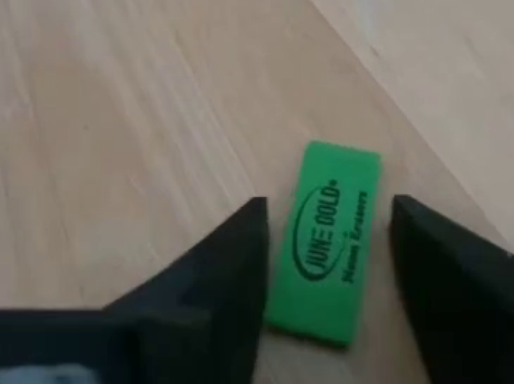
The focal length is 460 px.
How much jaw opening does the small green eraser require, in meters?
Answer: 0.018
What's the biggest dimension of the small green eraser, in meters?
Answer: 0.042
Give me the range from the camera to the small green eraser. Report lengths in meters.
Answer: 0.097
